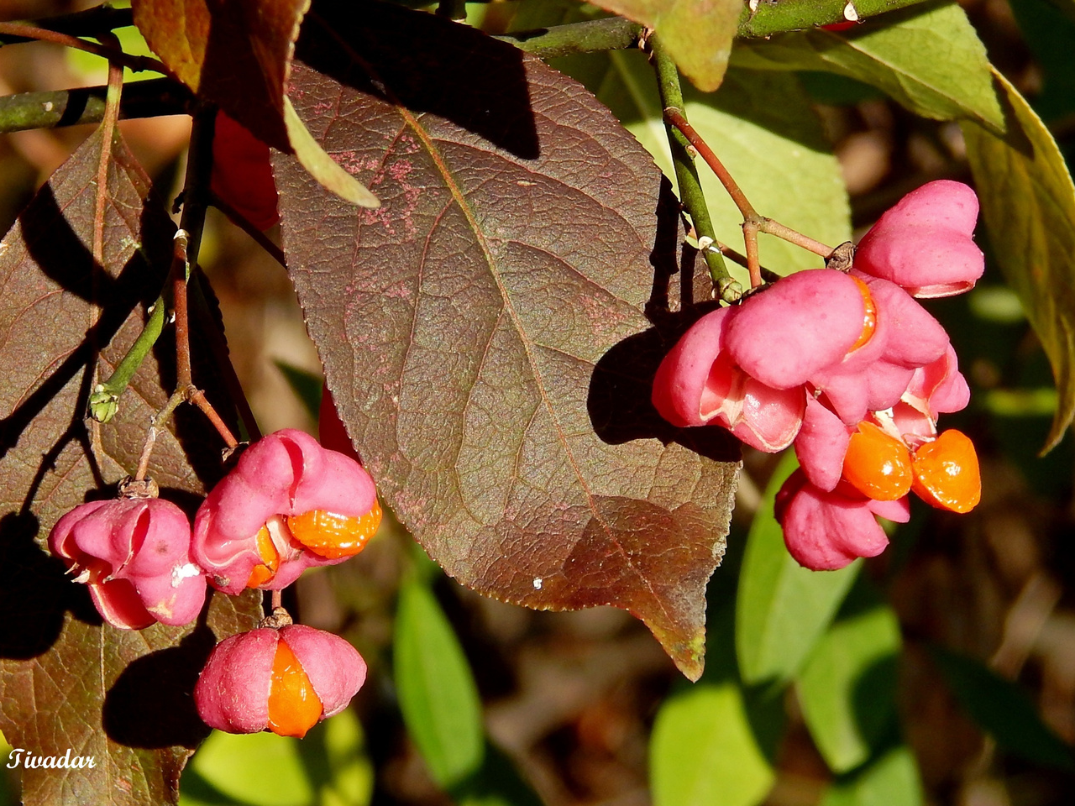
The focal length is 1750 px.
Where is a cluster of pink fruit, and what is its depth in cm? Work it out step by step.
Position in the image: (847, 380)
Edges: (785, 541), (938, 181)
Size in the image = √((938 − 785)² + (541 − 181)²) = 391 px
Real size ≈ 2.8 cm
Distance = focal length × real size / size in the image = 1750 × 2.8 / 391 = 12.5 cm
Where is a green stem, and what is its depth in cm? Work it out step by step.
Position in the image: (689, 174)
Edges: (652, 37), (727, 300)
Size in the image = √((727 − 652)² + (300 − 37)²) = 273 px
Real size ≈ 2.1 cm
Distance = focal length × real size / size in the image = 1750 × 2.1 / 273 = 13.5 cm
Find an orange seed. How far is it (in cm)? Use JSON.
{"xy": [291, 696], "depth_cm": 13.5}
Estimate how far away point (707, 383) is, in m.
0.124
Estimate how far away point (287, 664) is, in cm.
13.6
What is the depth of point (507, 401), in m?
0.134
